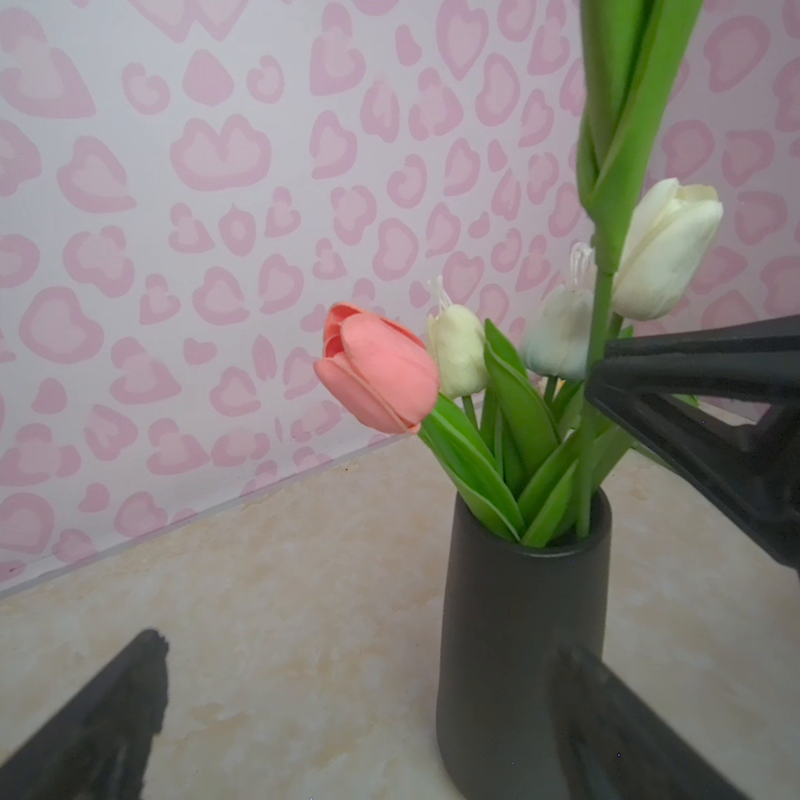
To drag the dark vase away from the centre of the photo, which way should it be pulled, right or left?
Right
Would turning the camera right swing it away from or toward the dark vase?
Toward
